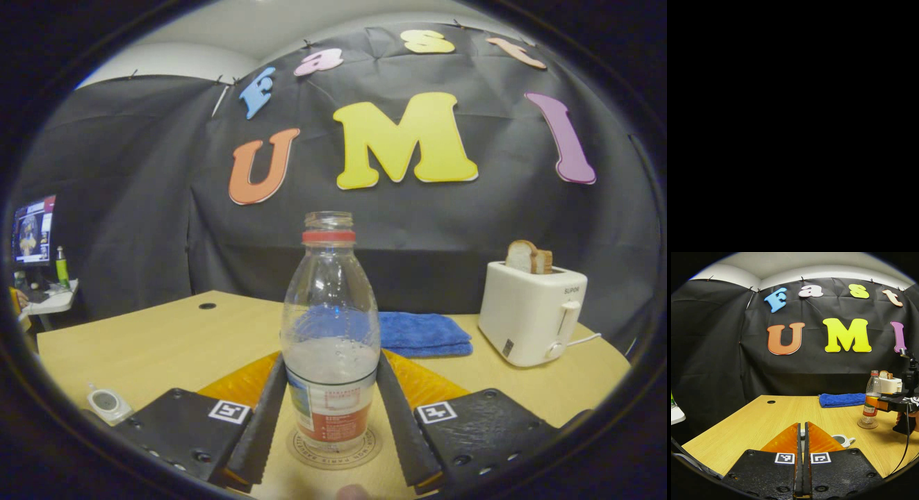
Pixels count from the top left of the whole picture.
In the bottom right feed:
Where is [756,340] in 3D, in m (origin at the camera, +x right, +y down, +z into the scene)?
(-0.328, -0.340, 0.847)

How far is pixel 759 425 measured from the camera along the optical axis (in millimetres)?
389

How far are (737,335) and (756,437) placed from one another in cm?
91.6

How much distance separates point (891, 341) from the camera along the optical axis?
0.555m

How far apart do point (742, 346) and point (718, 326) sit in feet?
1.081

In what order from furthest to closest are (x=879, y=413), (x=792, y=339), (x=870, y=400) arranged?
1. (x=792, y=339)
2. (x=879, y=413)
3. (x=870, y=400)

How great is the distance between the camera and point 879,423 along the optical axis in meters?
0.303

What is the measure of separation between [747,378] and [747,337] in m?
0.417

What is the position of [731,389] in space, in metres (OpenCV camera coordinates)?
(-0.524, 0.120, 0.797)

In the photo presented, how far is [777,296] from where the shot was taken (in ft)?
2.663

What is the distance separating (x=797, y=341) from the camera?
77.9cm

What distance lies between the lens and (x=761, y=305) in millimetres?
848

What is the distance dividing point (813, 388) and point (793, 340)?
1.421ft

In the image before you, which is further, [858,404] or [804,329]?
[804,329]

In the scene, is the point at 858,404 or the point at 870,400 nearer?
the point at 870,400

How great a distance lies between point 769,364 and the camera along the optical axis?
2.704ft

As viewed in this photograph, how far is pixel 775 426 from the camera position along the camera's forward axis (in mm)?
384
